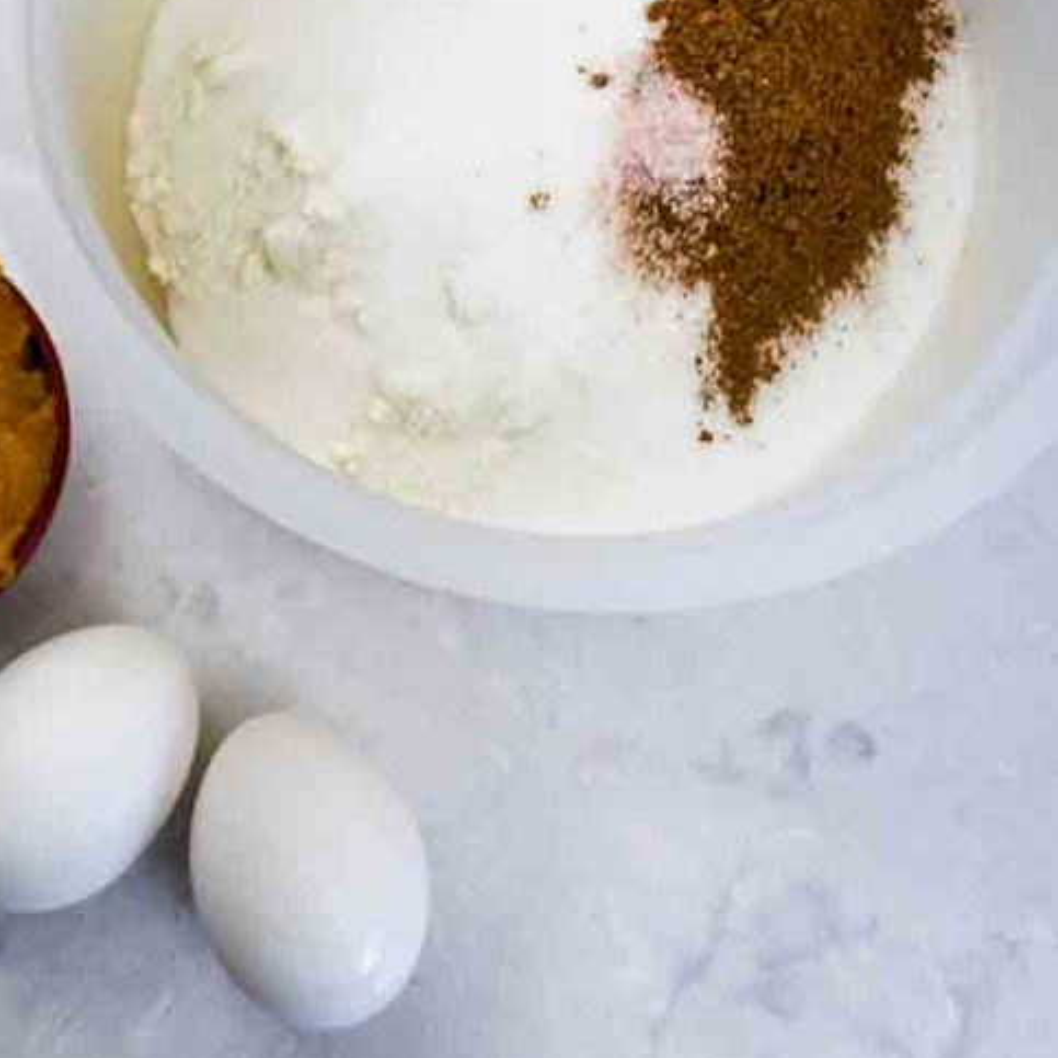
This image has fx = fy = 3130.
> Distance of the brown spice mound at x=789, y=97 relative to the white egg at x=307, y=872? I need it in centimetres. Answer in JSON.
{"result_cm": 17.1}
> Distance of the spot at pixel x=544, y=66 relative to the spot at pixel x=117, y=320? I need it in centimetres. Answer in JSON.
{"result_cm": 11.4}
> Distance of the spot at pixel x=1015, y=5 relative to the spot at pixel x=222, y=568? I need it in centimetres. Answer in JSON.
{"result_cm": 18.7}
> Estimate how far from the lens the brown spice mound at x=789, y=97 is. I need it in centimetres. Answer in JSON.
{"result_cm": 59.1}
